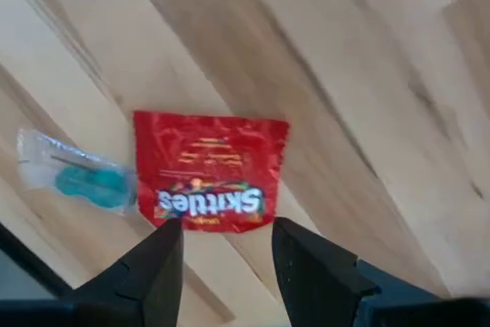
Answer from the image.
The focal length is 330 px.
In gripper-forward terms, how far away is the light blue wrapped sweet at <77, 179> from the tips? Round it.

0.10m

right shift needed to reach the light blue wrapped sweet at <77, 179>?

no

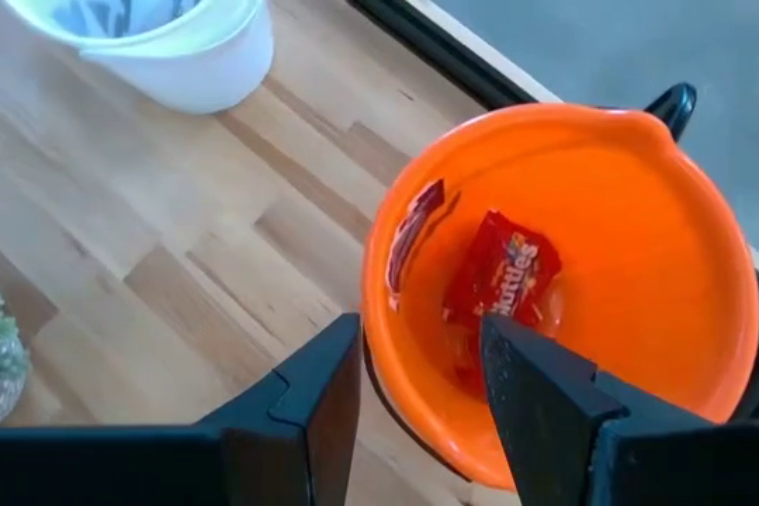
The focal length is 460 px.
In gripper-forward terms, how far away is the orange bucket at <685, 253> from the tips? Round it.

0.11m

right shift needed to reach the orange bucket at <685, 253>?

yes

